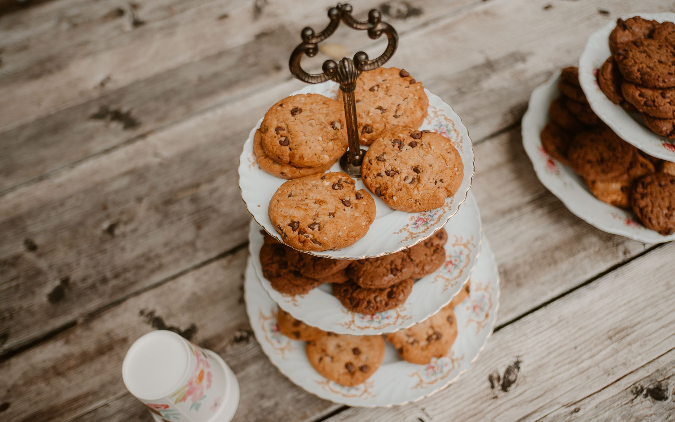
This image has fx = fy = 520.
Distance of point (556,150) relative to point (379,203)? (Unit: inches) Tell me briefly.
Just about 12.5 inches.

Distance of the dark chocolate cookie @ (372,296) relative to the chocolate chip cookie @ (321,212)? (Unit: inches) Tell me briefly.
Just about 4.7 inches.

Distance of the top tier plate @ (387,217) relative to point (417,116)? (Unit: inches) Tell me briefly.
Just about 3.4 inches.

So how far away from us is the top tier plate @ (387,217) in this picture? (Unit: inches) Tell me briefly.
I'd estimate 14.9 inches.

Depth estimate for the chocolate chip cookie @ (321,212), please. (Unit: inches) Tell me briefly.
14.4 inches or so.

